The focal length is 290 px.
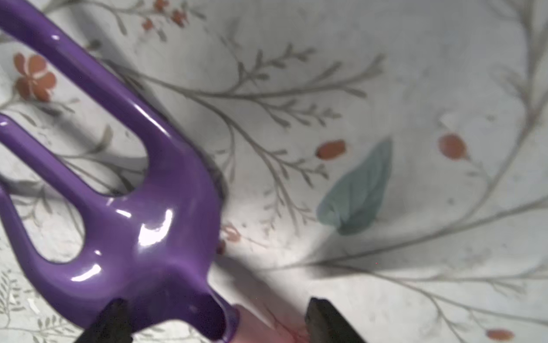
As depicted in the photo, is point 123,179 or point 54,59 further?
point 123,179

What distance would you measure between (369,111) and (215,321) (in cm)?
8.4

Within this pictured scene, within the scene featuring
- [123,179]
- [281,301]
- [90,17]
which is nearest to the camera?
[90,17]

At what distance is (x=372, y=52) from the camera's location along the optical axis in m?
0.08

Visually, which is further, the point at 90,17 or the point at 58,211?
the point at 58,211

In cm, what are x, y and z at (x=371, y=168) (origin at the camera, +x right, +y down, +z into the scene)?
(2.8, -0.1, 9.6)

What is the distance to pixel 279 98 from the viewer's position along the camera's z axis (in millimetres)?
87

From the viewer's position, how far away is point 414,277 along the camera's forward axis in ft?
0.37

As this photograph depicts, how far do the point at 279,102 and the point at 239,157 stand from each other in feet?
0.07

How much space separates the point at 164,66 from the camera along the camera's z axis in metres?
0.08

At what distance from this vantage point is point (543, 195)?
0.317 ft

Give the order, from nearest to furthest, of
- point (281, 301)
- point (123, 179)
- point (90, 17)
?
point (90, 17), point (123, 179), point (281, 301)

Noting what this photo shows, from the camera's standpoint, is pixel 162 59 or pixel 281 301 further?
pixel 281 301

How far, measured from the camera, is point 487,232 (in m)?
0.10

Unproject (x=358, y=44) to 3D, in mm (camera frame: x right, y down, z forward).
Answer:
(21, -31, 80)

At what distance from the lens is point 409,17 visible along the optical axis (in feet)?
0.25

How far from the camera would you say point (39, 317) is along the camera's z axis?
0.444ft

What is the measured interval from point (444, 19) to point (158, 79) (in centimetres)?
7.7

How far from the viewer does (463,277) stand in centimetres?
11.1

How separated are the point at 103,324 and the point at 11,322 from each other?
0.383 feet

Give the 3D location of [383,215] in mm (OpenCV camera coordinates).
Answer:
(33, 12, 102)

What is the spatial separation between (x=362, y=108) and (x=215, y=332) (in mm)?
87

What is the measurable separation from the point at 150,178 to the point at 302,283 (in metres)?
0.07
